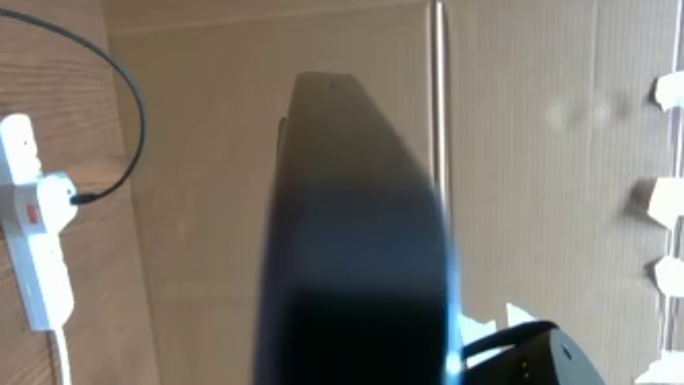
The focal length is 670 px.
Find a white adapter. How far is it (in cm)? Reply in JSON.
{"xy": [33, 195], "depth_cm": 58.5}
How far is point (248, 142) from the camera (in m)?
0.932
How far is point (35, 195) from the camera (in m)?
0.585
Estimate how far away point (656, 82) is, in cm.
85.0
